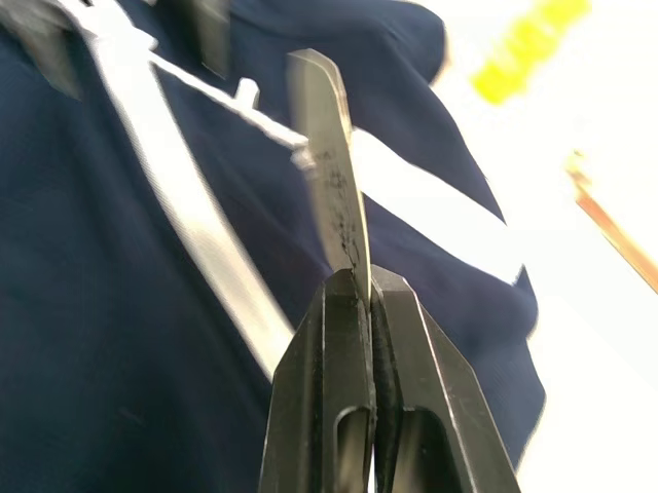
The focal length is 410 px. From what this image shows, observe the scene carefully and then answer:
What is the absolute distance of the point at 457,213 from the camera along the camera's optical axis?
200 millimetres

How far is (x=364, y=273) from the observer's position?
7.9cm

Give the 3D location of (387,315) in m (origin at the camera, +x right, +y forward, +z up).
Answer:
(0.011, 0.070, -0.012)

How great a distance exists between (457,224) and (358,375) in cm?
15.2

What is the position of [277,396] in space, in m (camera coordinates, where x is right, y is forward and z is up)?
(-0.007, 0.061, -0.023)

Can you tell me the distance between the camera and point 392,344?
2.56 inches

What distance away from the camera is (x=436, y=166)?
20.8 centimetres

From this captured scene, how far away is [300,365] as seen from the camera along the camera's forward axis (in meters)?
0.065

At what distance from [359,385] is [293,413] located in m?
0.010

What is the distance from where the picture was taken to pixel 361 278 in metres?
0.080

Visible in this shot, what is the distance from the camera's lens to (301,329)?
0.071m

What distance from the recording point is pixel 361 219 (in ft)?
0.255

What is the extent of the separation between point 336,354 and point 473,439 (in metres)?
0.022

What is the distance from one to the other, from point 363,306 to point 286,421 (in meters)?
0.026

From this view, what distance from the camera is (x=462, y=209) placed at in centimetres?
20.1

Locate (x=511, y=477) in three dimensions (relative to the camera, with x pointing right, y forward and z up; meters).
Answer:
(0.025, 0.053, -0.031)
